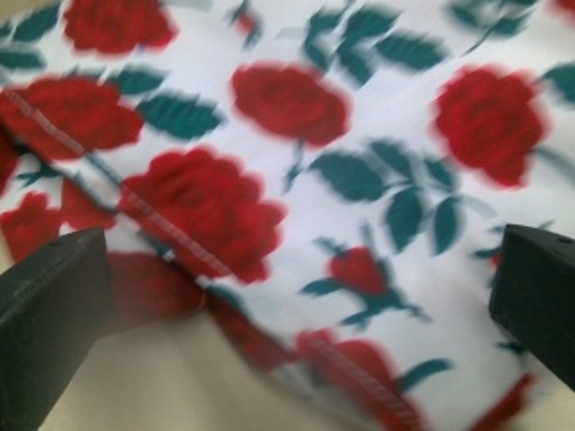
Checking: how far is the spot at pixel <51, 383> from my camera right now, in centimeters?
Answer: It's about 6.4 centimeters away.
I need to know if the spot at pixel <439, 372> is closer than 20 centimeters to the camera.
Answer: yes
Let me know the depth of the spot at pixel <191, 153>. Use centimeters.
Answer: It's about 10.6 centimeters away.
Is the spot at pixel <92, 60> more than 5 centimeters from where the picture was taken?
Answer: yes
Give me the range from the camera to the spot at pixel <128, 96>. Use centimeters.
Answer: The camera is 11.0 centimeters from the spot at pixel <128, 96>.
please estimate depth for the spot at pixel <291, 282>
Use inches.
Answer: Around 3.8 inches.
